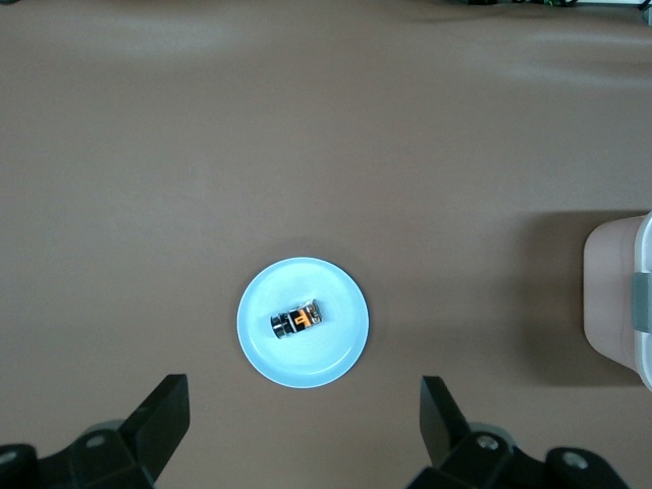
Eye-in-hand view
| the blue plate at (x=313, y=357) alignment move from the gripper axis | 1.4 centimetres left; 13.0 centimetres down. |
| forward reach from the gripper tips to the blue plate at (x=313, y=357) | 39.8 centimetres. |
